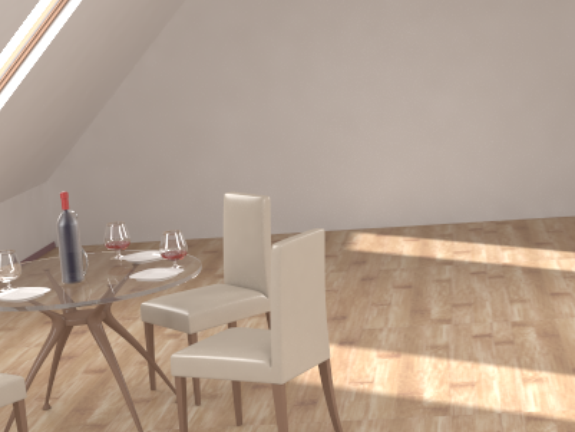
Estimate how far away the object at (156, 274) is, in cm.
601.5
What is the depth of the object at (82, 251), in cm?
617.4
